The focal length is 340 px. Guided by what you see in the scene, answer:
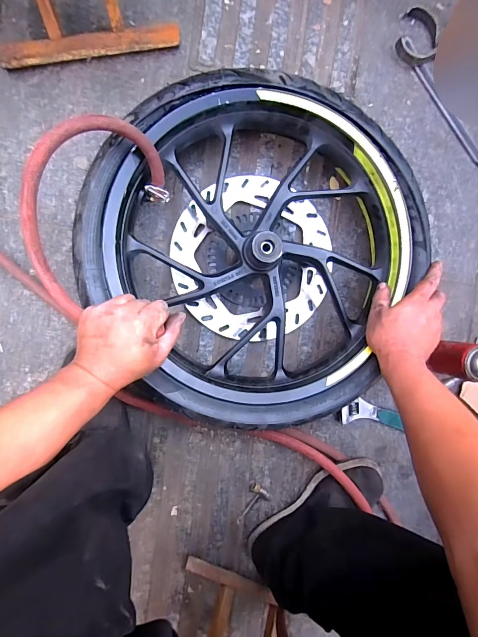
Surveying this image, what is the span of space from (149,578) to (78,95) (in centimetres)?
85.2

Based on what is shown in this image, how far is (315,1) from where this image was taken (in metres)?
0.63

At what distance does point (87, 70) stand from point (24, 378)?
1.746 feet

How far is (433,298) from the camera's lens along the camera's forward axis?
50.4cm

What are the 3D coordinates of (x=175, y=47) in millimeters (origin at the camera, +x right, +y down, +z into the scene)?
(-110, -468, 594)

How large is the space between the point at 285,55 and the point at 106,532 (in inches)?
29.81

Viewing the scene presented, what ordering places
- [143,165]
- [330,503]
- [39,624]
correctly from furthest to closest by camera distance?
[330,503], [143,165], [39,624]

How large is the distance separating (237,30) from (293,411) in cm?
66.1

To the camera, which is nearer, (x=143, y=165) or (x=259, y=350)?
(x=143, y=165)

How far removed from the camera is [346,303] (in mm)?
645

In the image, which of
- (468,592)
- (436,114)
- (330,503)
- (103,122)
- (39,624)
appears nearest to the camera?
(39,624)

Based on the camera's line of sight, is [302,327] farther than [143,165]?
Yes

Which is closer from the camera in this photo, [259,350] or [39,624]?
[39,624]

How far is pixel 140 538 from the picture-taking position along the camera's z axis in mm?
606

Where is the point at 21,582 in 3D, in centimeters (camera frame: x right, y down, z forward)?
(-11.6, 14.1, 18.3)

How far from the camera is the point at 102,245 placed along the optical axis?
1.544 ft

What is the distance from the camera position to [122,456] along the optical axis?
0.40 m

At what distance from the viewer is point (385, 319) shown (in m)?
0.49

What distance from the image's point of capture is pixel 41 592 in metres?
0.19

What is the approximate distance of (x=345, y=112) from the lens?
0.52 meters

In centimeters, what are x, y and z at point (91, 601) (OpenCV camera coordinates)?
(-9.3, 17.9, 21.7)

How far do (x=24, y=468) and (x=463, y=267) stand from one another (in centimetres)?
78.0

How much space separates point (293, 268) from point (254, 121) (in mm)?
245
